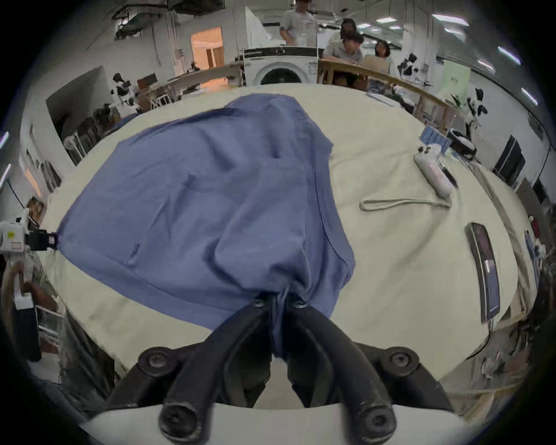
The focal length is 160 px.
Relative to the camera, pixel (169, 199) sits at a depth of 16 cm.
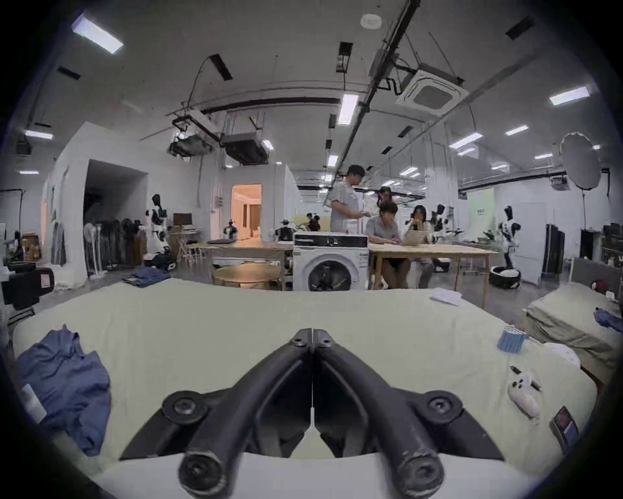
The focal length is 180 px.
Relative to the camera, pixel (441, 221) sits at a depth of 340 cm.
